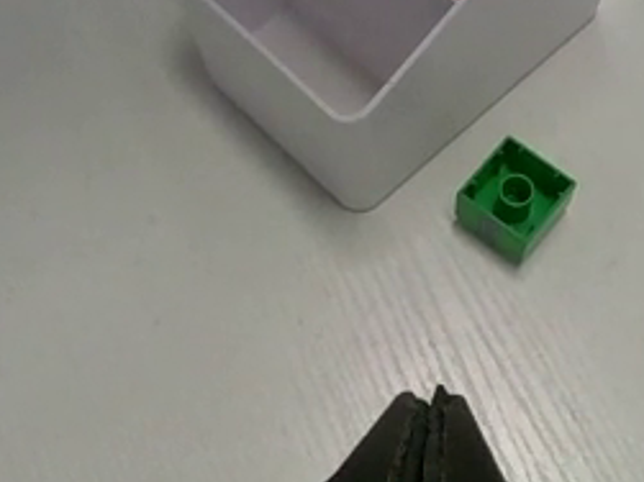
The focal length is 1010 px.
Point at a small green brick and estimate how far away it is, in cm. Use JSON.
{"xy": [514, 196], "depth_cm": 37.9}
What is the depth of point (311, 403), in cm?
35.7
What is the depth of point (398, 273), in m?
0.376
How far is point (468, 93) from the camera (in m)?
0.368
